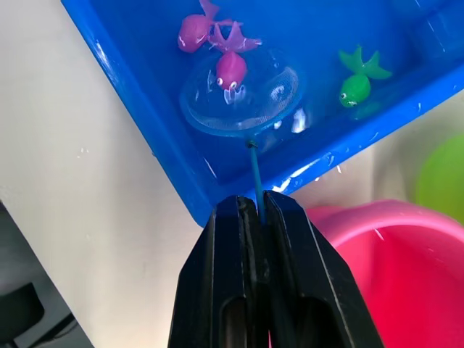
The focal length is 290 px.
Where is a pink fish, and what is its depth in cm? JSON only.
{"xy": [230, 70], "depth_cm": 16.9}
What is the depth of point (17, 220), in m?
0.197
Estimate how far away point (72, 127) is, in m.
0.197
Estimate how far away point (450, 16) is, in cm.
17.7
